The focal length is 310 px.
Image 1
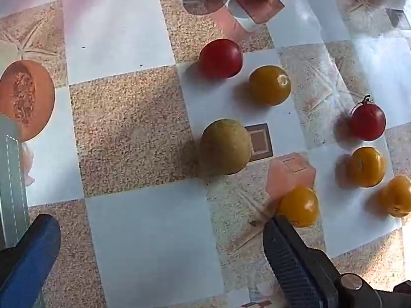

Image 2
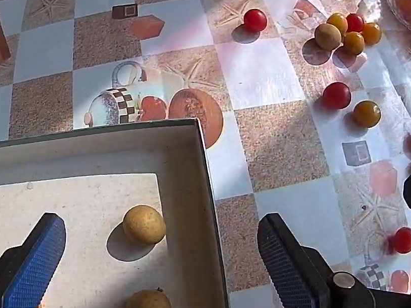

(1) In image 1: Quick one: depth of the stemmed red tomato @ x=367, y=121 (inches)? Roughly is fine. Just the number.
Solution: 6
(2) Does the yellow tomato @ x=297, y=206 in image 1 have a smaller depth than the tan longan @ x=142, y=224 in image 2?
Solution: yes
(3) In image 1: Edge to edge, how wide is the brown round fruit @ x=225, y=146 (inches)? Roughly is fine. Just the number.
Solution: 1
